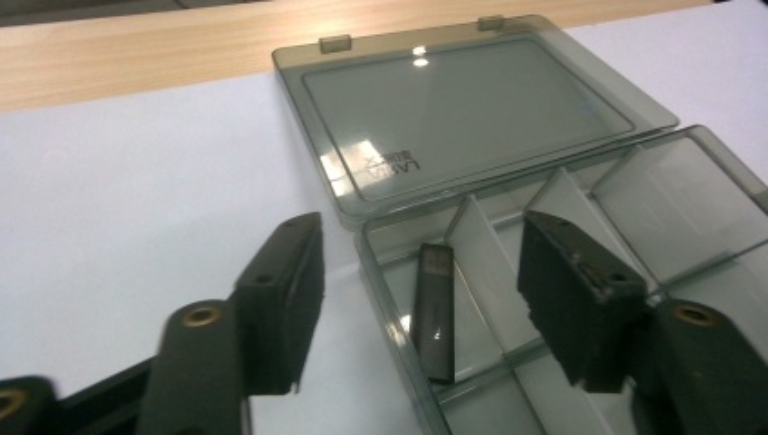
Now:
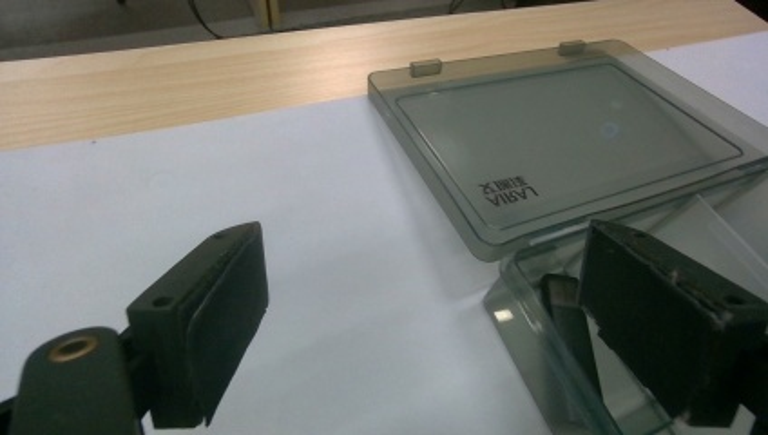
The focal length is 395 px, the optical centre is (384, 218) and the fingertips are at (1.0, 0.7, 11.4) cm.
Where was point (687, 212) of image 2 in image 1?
[558, 183]
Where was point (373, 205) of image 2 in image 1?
[263, 180]
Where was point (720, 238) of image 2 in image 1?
[579, 207]
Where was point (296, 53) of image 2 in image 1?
[217, 29]
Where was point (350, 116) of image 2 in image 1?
[255, 93]
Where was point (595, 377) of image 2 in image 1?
[452, 339]
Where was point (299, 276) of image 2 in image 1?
[184, 246]
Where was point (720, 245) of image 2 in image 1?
[580, 214]
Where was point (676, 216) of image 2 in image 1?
[549, 187]
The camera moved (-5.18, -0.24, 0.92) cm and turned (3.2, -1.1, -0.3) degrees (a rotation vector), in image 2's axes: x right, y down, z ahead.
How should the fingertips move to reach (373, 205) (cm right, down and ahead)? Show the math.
In image 1: (263, 180)
Lens distortion: small
With the camera's turn undone = (263, 180) rotated by (-3.2, 1.1, 0.3) degrees = (272, 202)
Disparity in x = 272 − 373 = -101 px
Pixels from centre = 272 − 384 = -112 px
Depth = (focal length × move right − pixels from centre × move ahead) ÷ disparity = (395 × (-5.18) − (-112) × 0.92) ÷ (-101) = (-2046.1 − (-103.04)) ÷ (-101) = -1943.06 ÷ (-101) = 19.2 cm
Right of the camera = (x − centre x) × depth ÷ focal length = (373 − 384) × 19.2 ÷ 395 = -0.5 cm
Down from the camera = (y − centre y) × depth ÷ focal length = (205 − 218) × 19.2 ÷ 395 = -0.6 cm
From the fingertips = (right, down, depth) − fingertips = (-0.5, -0.6, 19.2) − (1.0, 0.7, 11.4) = (-1.5, -1.3, 7.8) cm
Between the fingers? no
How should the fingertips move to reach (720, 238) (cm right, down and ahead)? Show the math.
In image 1: (579, 207)
Lens distortion: small
With the camera's turn undone = (579, 207) rotated by (-3.2, 1.1, 0.3) degrees = (589, 230)
Disparity in x = 589 − 720 = -131 px
Pixels from centre = 589 − 384 = 205 px
Depth = (focal length × move right − pixels from centre × move ahead) ÷ disparity = (395 × (-5.18) − 205 × 0.92) ÷ (-131) = (-2046.1 − 188.6) ÷ (-131) = -2234.7 ÷ (-131) = 17.1 cm
Right of the camera ≈ 14.7 cm
Down from the camera ≈ 0.9 cm
From the fingertips = (right, down, depth) − fingertips = (14.7, 0.9, 17.1) − (1.0, 0.7, 11.4) = (13.7, 0.2, 5.7) cm
Between the fingers? no
